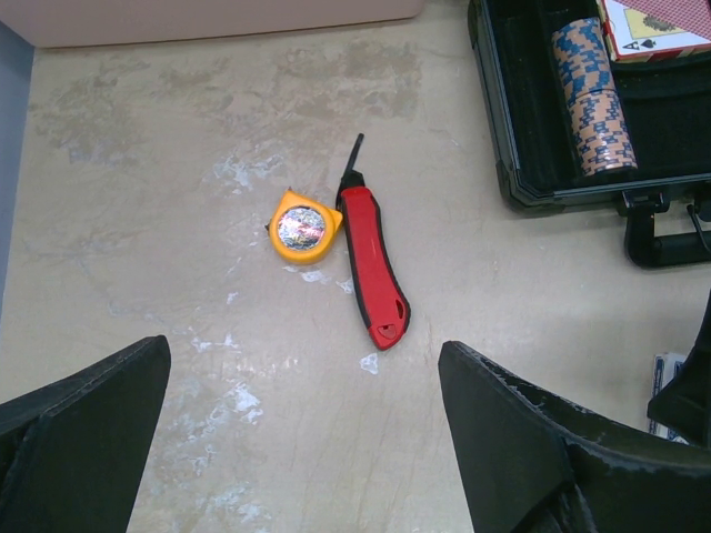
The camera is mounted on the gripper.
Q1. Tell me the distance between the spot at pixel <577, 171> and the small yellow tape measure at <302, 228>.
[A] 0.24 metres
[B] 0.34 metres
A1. A

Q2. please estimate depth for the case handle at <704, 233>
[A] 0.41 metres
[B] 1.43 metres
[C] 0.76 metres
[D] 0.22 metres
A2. A

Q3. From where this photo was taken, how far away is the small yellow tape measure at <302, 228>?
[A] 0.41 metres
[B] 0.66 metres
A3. A

